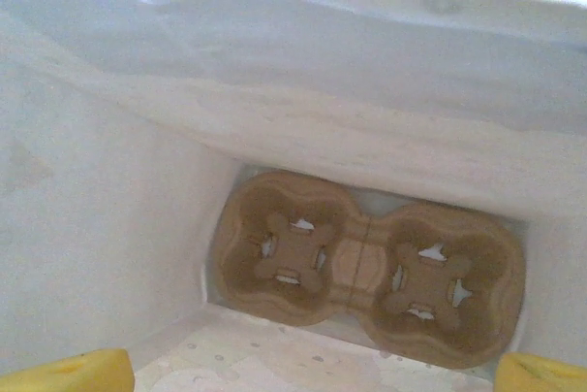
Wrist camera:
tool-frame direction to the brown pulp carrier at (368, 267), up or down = down
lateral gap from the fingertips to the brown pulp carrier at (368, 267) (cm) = 3.9 to the right
